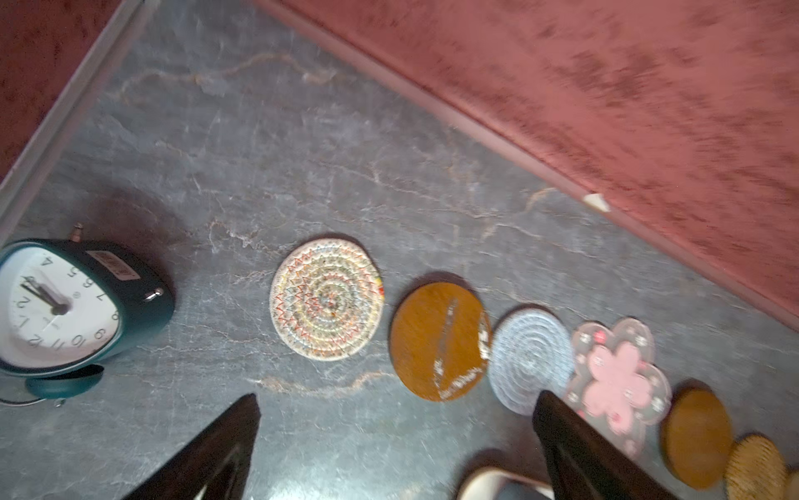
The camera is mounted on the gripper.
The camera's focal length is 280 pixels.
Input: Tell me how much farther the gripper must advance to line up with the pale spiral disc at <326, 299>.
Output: 15.6 centimetres
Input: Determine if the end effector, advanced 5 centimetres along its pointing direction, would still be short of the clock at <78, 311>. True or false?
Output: true
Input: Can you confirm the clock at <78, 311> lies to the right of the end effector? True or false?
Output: false
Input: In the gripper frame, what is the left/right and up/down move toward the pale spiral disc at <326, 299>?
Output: 6.6 centimetres left / 7.4 centimetres down
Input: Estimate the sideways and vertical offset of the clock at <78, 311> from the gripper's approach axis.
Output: 20.8 centimetres left / 2.9 centimetres down
